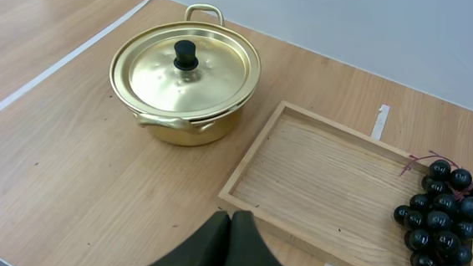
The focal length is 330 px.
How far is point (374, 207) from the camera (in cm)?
36.2
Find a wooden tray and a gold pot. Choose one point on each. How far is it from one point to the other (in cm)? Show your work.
Wooden tray: at (320, 184), depth ≈ 37.4 cm
Gold pot: at (186, 75), depth ≈ 36.5 cm
Difference across the image ≈ 19.5 cm
Depth difference = 37.4 - 36.5 = 0.9 cm
Straight-line distance = sqrt(difference across the image^2 + depth difference^2) = sqrt(19.5^2 + 0.9^2) = 19.5 cm
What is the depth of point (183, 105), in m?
0.343
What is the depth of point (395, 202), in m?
0.368
